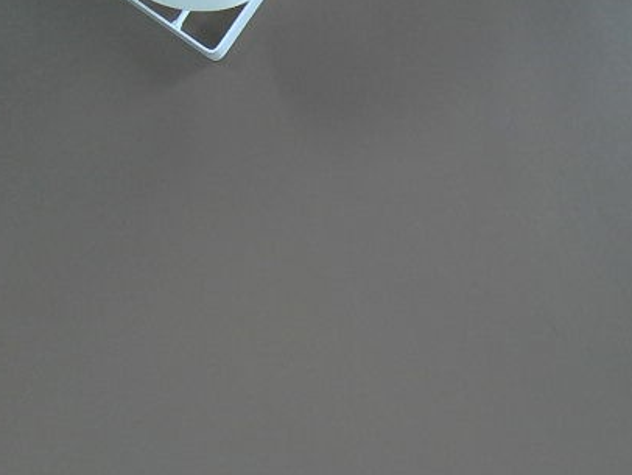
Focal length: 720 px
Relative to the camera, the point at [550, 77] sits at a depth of 40.9 centimeters.
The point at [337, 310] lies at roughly 40.6 centimeters from the camera.
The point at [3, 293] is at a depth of 41.5 centimeters.
